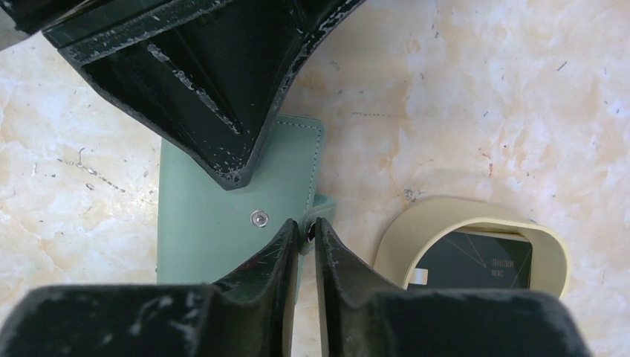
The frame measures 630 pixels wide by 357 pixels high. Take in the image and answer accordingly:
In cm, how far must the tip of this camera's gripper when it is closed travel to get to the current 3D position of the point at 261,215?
2.6

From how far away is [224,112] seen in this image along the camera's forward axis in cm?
11.3

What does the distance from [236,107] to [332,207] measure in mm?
85

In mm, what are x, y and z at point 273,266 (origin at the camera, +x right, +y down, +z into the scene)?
(-12, 24, 89)

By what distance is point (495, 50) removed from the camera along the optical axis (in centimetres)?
17.9

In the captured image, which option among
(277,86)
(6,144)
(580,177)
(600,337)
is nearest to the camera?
(277,86)

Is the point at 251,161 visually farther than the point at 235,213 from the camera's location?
No

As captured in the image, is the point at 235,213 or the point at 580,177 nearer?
the point at 235,213

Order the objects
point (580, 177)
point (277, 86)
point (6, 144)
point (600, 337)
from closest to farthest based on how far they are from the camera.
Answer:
point (277, 86) < point (6, 144) < point (580, 177) < point (600, 337)

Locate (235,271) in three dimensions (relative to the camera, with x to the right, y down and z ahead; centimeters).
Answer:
(-2.2, 2.5, 8.7)

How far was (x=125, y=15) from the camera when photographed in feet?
0.25

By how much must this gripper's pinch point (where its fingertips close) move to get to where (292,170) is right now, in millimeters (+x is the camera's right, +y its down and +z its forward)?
(-7, -25, 12)

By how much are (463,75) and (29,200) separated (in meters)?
0.23

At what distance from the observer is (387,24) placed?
0.540ft

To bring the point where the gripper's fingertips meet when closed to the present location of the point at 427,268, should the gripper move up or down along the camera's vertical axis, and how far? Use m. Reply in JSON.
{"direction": "down", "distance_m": 0.028}

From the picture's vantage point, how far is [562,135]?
20.3 cm

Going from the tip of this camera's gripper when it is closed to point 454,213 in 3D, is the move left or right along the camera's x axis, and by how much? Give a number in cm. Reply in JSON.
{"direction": "right", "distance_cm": 7.5}

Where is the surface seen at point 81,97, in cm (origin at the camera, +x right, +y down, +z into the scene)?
(-10.9, -3.9, 14.8)

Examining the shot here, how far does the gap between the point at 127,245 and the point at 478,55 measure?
0.716ft

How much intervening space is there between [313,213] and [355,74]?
0.07m

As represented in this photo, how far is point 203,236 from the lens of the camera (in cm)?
15.9

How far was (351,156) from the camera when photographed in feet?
0.59

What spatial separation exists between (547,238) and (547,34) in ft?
0.38

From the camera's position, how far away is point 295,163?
16.0cm

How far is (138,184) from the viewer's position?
0.533 ft

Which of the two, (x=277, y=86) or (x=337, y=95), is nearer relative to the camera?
(x=277, y=86)
